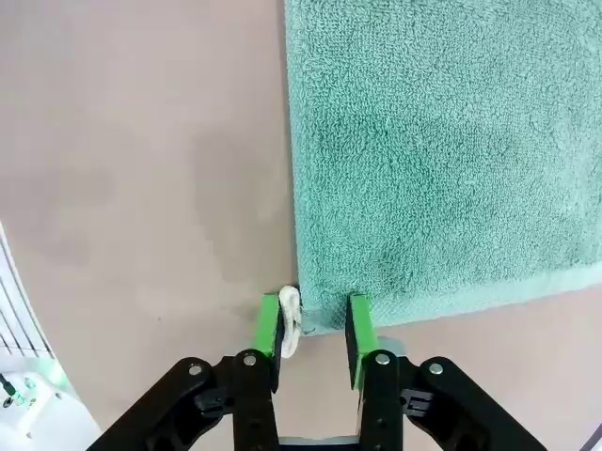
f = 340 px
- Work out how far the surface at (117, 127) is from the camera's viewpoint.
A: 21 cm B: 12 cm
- B
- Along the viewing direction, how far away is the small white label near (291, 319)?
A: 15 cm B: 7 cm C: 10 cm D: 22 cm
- A
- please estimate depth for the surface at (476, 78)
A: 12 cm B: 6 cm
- A
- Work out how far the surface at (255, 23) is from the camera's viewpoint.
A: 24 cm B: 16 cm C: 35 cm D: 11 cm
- D
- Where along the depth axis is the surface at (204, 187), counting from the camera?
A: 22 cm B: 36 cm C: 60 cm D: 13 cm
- D
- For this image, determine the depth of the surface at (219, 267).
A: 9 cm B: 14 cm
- B
